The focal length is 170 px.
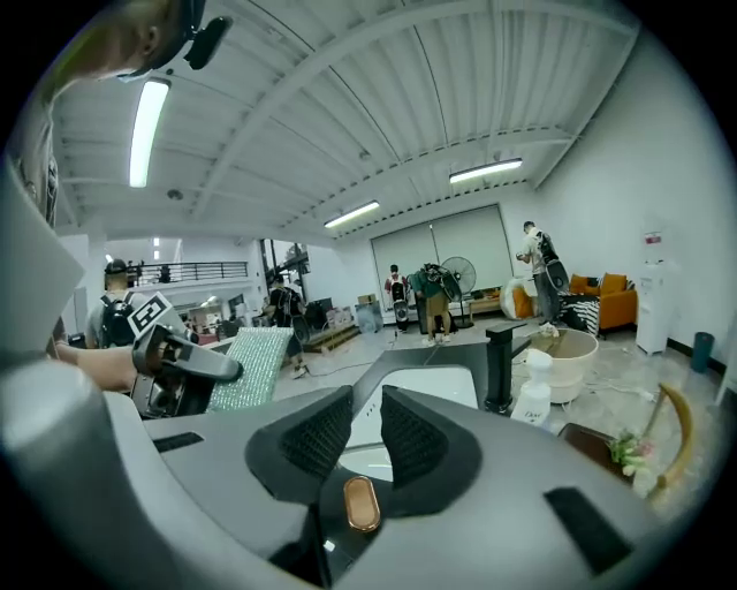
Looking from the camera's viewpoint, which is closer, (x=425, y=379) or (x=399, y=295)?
(x=425, y=379)

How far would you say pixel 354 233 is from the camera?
15.516ft

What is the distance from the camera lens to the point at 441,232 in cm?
391.5

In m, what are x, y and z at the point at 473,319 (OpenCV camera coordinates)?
(2.271, 0.370, 3.453)

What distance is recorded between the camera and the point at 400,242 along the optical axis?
438.1 centimetres

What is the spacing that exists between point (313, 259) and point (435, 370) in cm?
543.7

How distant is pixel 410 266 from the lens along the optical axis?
4.369m

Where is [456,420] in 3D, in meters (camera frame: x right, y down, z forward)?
(0.036, 0.048, 0.059)

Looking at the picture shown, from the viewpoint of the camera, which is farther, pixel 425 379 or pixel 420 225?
pixel 420 225

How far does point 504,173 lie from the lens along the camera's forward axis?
249.7 centimetres

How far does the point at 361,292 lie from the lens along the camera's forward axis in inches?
190.92

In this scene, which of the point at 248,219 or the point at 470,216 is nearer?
the point at 248,219

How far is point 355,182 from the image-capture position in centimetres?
258.2

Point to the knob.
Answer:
(359, 505)

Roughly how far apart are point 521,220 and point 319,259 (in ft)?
18.041

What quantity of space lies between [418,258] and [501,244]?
2033mm

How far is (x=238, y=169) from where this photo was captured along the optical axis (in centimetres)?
155.5

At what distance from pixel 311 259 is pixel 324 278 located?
0.806 meters
